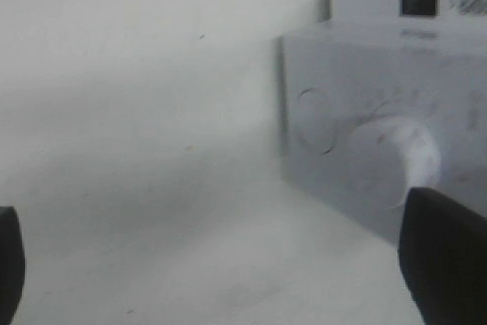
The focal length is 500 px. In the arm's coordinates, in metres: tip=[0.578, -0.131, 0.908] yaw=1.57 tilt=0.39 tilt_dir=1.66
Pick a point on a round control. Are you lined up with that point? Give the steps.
Round control: pixel (392, 151)
Spot straight below the gripper: (81, 71)
Offset right in the picture ~ 0.106 m
Offset up in the picture ~ -0.016 m
Picture right, in the arm's axes = (cos(yaw), sin(yaw)) = (cos(1.57), sin(1.57)) = (0.001, 1.000)
Picture up, in the arm's axes = (-sin(yaw), cos(yaw)) = (-1.000, 0.001)
Move = offset right * picture right + offset up * picture up = 0.106 * (0.001, 1.000) + (-0.016) * (-1.000, 0.001) = (0.016, 0.106) m
New position = tip + move = (0.578, -0.131) + (0.016, 0.106) = (0.594, -0.025) m
Distance to move = sqrt(0.016**2 + 0.106**2) = 0.107 m
Lined up (within 0.02 m)? 0.107 >= 0.02, so no
